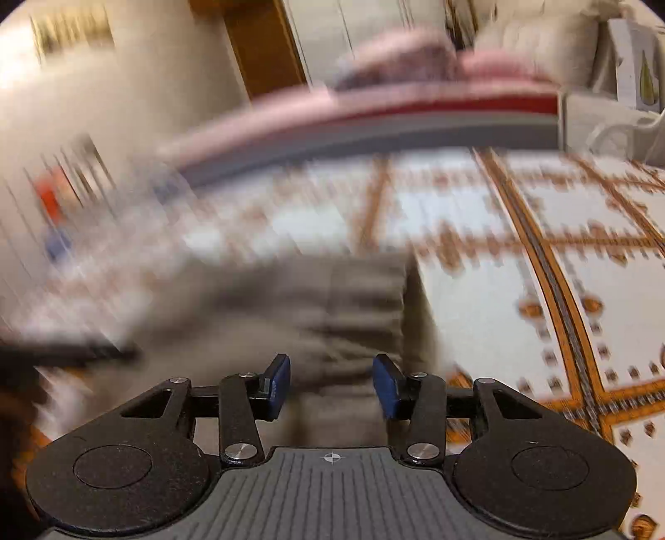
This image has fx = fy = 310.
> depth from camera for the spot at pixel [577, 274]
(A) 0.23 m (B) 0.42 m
A
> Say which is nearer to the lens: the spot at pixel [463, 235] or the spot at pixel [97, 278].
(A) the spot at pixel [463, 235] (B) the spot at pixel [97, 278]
A
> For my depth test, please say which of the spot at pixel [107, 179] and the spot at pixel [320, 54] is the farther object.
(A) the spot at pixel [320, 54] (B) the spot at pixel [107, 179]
A
